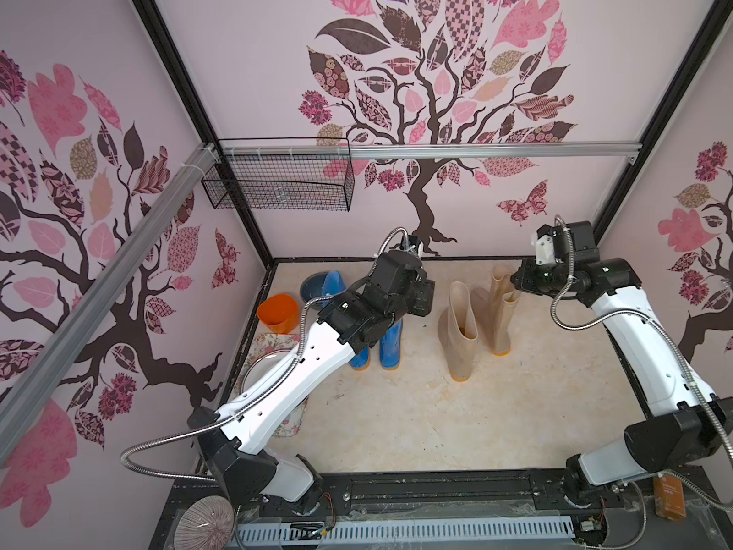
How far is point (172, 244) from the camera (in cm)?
78.1
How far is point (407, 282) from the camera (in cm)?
51.5
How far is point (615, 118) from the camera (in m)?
0.91
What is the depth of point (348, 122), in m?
0.90
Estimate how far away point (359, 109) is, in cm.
86.9
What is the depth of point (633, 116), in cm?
90.9
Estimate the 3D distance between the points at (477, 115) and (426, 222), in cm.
37.7
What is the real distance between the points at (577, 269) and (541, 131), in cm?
56.6
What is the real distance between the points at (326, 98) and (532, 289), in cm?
69.4
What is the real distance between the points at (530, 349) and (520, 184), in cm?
52.1
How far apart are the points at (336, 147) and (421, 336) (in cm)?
60.2
